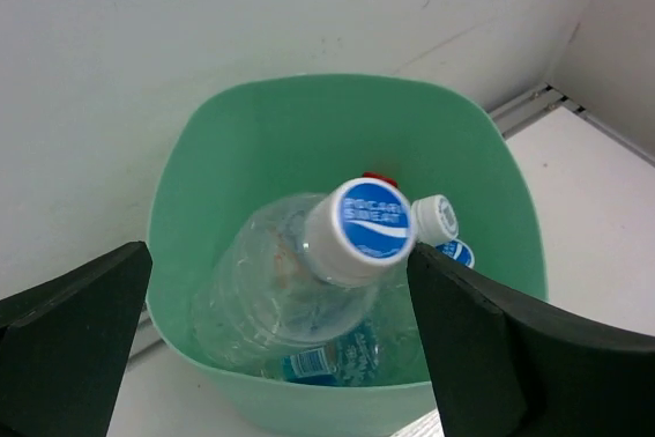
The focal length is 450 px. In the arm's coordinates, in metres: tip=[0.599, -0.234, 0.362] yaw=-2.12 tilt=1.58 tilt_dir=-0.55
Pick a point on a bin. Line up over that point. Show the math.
Bin: pixel (265, 141)
Going straight down, the gripper lands at: (295, 409)
Error right in the image ~ -0.021 m
Error up in the image ~ 0.185 m
Image right, in the arm's axes = (cos(yaw), sin(yaw)) = (cos(-2.12), sin(-2.12)) = (-0.522, -0.853)
Image up, in the arm's axes = (-sin(yaw), cos(yaw)) = (0.853, -0.522)
Move = error right * image right + error up * image up = -0.021 * (-0.522, -0.853) + 0.185 * (0.853, -0.522) = (0.169, -0.079) m
Goal = tip + move = (0.599, -0.234) + (0.169, -0.079) = (0.768, -0.313) m
Distance to move = sqrt(0.169**2 + (-0.079)**2) = 0.187 m
Already lined up (within 0.02 m)? 0.187 >= 0.02, so no
